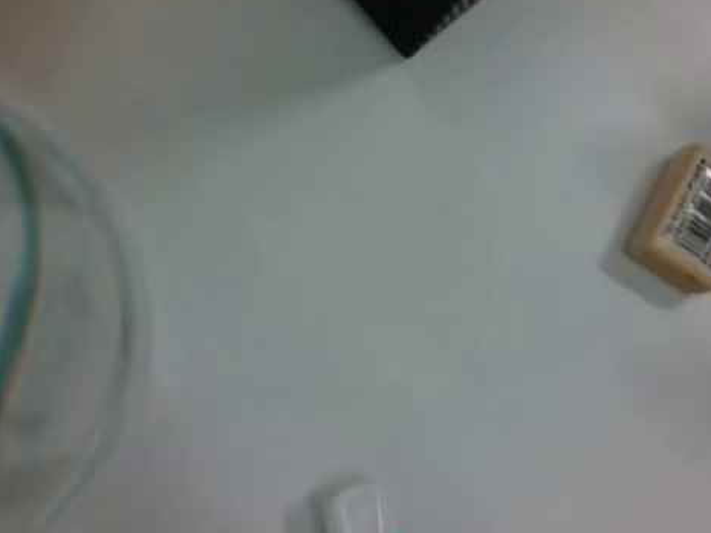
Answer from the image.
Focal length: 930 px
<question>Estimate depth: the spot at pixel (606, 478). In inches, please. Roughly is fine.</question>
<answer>10 in</answer>
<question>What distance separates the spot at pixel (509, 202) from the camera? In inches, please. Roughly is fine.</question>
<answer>10 in</answer>
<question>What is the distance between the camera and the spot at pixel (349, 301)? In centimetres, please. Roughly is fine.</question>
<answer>23 cm</answer>
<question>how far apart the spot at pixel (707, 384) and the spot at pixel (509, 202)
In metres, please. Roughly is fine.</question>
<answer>0.07 m</answer>
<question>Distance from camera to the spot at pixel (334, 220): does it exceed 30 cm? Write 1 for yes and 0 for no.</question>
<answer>0</answer>
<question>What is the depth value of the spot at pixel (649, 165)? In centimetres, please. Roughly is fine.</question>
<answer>26 cm</answer>
